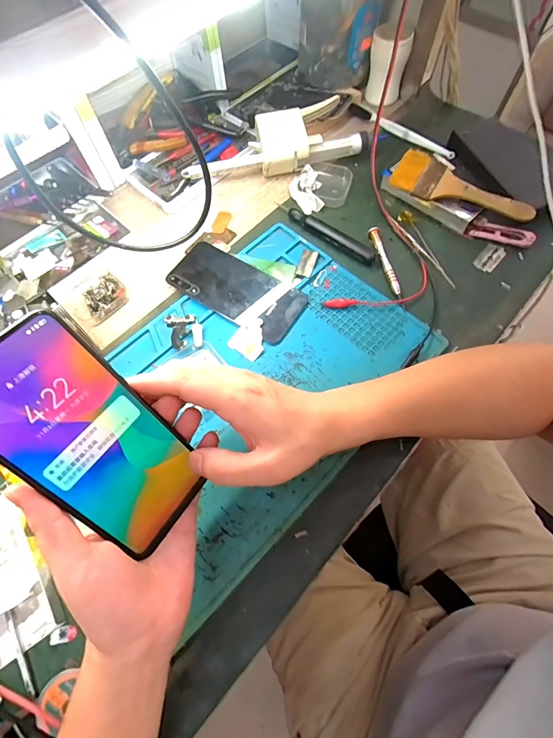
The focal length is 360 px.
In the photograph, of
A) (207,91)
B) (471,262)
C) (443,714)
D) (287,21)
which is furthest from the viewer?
(287,21)

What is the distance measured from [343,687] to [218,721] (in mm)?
663

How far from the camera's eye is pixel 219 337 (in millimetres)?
388

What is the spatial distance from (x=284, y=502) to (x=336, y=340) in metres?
0.170

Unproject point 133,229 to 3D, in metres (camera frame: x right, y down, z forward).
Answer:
(-0.183, -0.179, 0.453)

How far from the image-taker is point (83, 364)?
21.6 centimetres

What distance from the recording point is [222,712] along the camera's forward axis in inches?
34.32

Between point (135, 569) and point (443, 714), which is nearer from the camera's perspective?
point (135, 569)

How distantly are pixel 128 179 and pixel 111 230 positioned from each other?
0.092 meters

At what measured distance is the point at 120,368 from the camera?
37.6 centimetres

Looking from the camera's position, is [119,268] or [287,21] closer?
[119,268]

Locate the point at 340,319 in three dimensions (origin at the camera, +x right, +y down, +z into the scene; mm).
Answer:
(70, -55, 394)

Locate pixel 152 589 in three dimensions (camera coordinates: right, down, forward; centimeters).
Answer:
(-7.8, 13.7, 22.9)

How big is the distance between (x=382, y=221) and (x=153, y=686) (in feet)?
1.614

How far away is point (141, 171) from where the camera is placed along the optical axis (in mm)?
495

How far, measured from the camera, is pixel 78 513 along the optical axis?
21.5cm

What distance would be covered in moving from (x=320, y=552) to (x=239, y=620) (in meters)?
0.081

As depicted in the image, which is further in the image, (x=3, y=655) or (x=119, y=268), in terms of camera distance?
(x=119, y=268)

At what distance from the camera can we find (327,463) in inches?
13.06

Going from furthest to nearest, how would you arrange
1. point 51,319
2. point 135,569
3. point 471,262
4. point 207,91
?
point 207,91 > point 471,262 > point 135,569 > point 51,319

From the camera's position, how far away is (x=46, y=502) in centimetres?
20.3

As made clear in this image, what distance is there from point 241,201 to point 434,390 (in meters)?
0.355

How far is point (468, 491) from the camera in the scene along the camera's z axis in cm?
55.4
